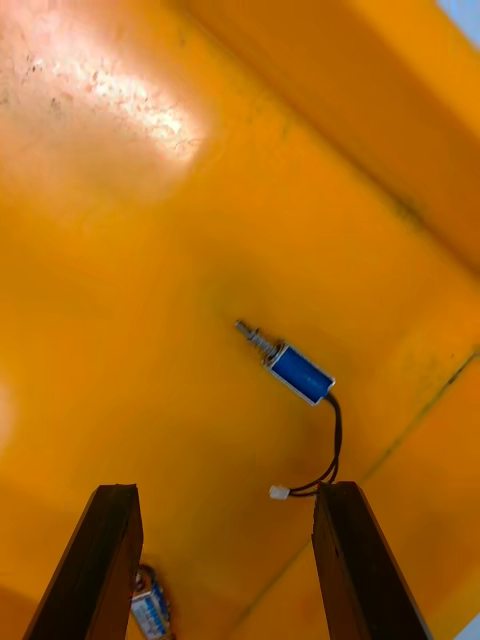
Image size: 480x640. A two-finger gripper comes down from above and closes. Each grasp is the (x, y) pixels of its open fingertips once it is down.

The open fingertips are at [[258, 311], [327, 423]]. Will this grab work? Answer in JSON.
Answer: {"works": true}

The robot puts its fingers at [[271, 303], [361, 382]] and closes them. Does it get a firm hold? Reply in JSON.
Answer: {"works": false, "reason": "slips"}

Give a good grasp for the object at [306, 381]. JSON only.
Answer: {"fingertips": [[259, 391], [309, 327]]}

